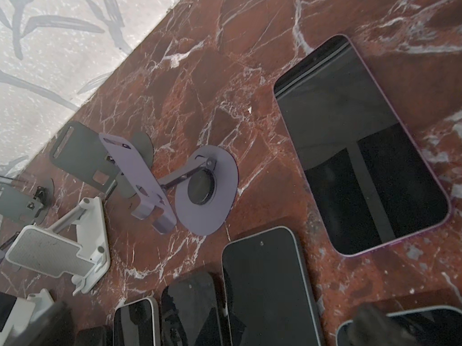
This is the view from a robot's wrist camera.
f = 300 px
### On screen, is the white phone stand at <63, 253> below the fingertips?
Nope.

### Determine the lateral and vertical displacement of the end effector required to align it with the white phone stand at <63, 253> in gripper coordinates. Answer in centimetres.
Left 17.9 cm, down 18.7 cm.

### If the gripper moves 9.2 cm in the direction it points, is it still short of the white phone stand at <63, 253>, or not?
Yep.

